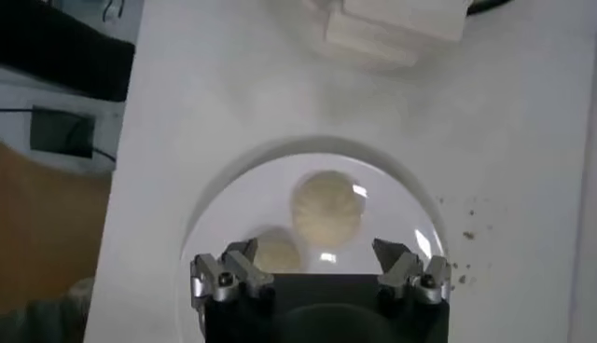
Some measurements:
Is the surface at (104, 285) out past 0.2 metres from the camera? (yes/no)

Yes

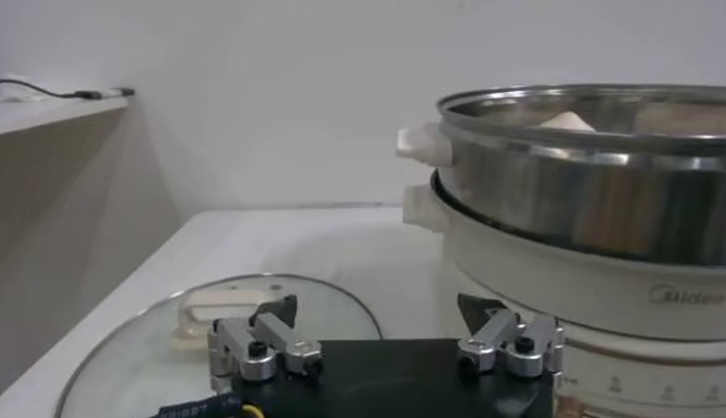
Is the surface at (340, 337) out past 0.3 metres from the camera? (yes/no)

Yes

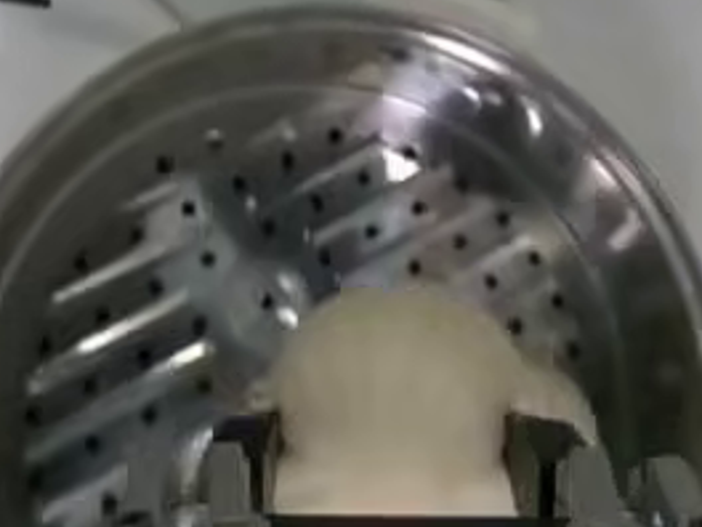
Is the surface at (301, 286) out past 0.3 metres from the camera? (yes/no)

Yes

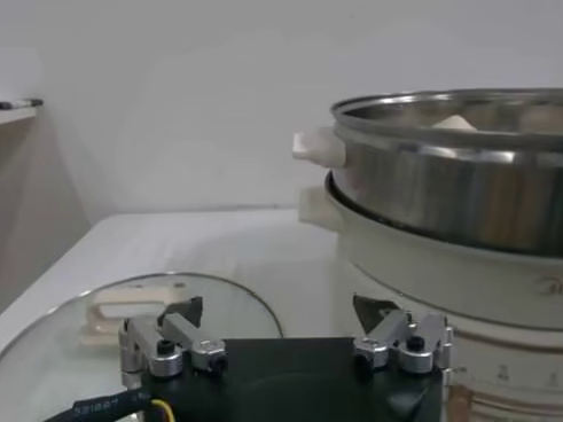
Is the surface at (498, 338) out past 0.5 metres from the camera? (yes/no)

No

